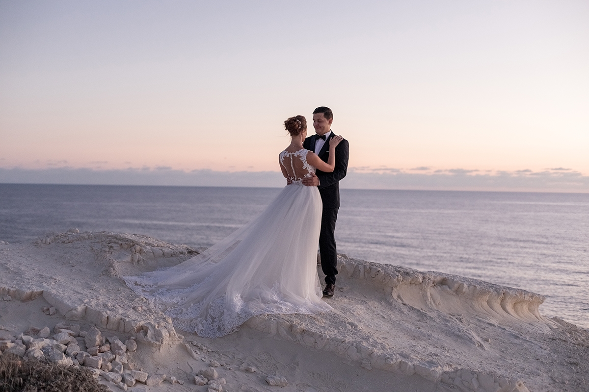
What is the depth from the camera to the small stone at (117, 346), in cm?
438.3
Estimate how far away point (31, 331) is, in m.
4.414
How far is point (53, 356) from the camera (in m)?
3.904
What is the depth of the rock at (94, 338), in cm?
438.7
